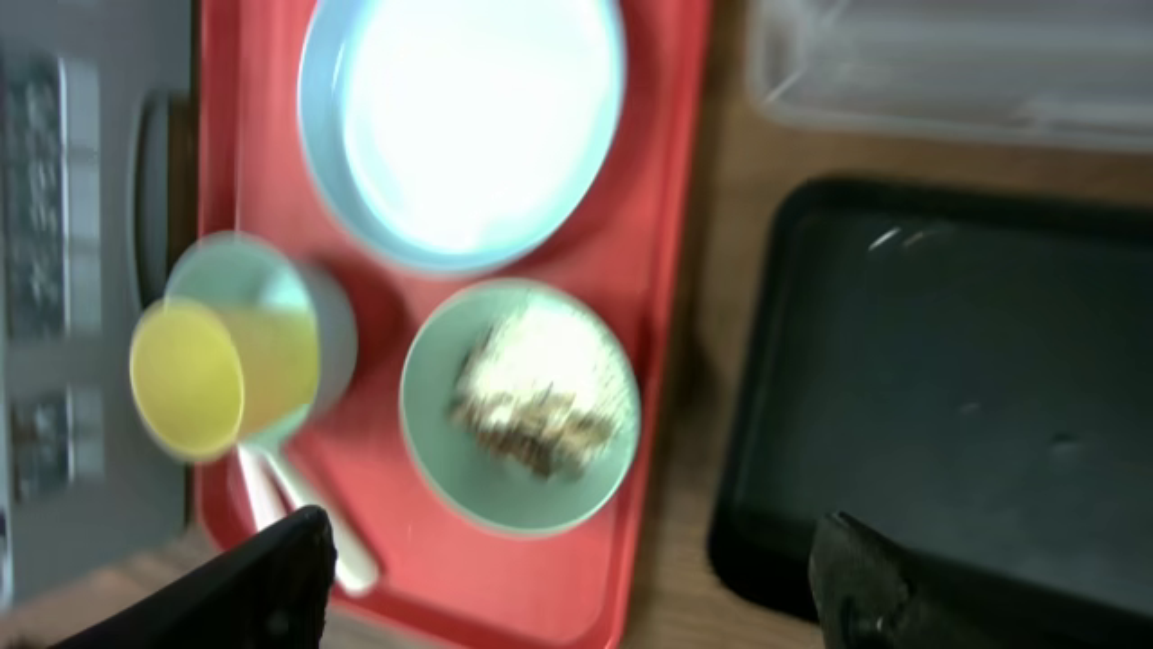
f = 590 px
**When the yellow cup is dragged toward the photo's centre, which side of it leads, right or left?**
right

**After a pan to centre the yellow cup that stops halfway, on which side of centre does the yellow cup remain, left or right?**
left

